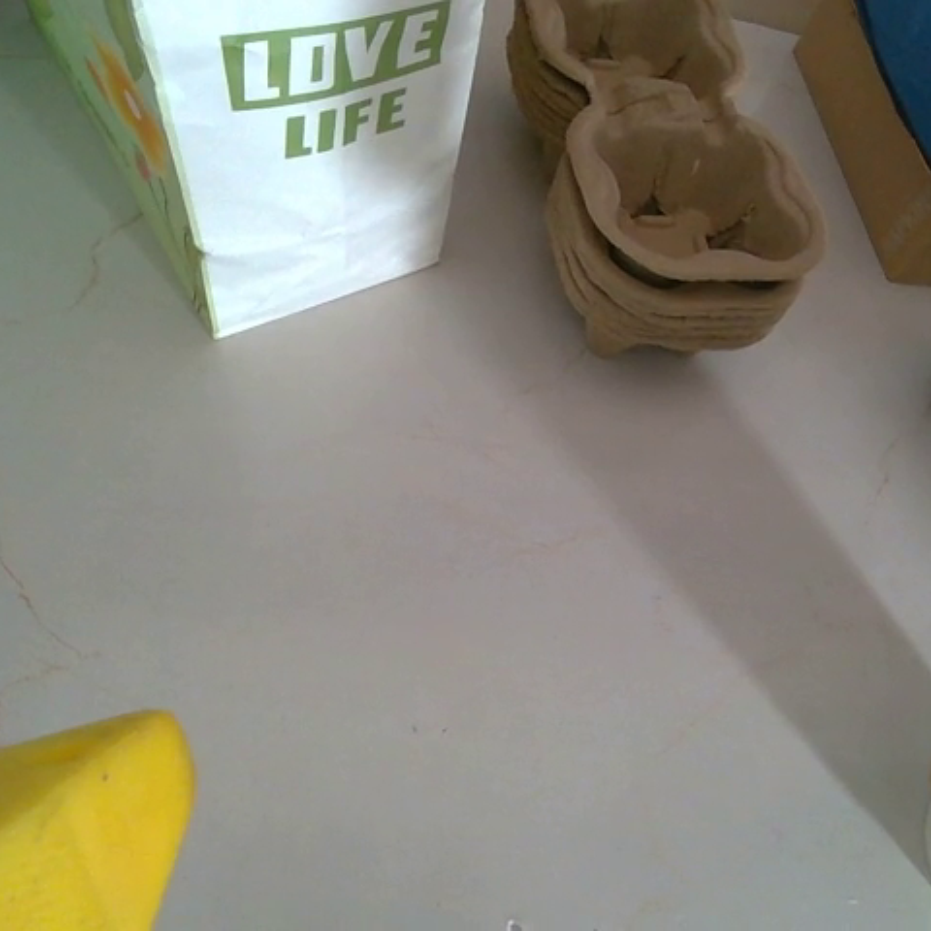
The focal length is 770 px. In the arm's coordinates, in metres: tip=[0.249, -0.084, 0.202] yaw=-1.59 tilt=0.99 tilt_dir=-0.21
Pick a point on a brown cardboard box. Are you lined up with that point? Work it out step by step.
Brown cardboard box: at (928, 243)
Spot straight below the gripper: (403, 837)
Gap right in the picture ≈ 0.254 m
Gap up in the picture ≈ 0.294 m
Picture right, in the arm's axes = (cos(yaw), sin(yaw)) = (cos(-1.59), sin(-1.59)) = (-0.019, -1.000)
Picture up, in the arm's axes = (-sin(yaw), cos(yaw)) = (1.000, -0.019)
Move = gap right × picture right + gap up × picture up = 0.254 × (-0.019, -1.000) + 0.294 × (1.000, -0.019) = (0.289, -0.260) m
Target = tip + move = (0.249, -0.084) + (0.289, -0.260) = (0.538, -0.344) m
Length of the move = √(0.289² + (-0.260)²) = 0.389 m
Lined up (within 0.02 m)? 0.389 ≥ 0.02, so no
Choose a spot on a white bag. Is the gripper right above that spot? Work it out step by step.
White bag: at (282, 134)
Spot straight below the gripper: (403, 837)
Gap right in the picture ≈ -0.068 m
Gap up in the picture ≈ 0.197 m
Picture right, in the arm's axes = (cos(yaw), sin(yaw)) = (cos(-1.59), sin(-1.59)) = (-0.019, -1.000)
Picture up, in the arm's axes = (-sin(yaw), cos(yaw)) = (1.000, -0.019)
Move = gap right × picture right + gap up × picture up = -0.068 × (-0.019, -1.000) + 0.197 × (1.000, -0.019) = (0.198, 0.064) m
Target = tip + move = (0.249, -0.084) + (0.198, 0.064) = (0.447, -0.020) m
Length of the move = √(0.198² + 0.064²) = 0.208 m
Lined up (within 0.02 m)? 0.208 ≥ 0.02, so no
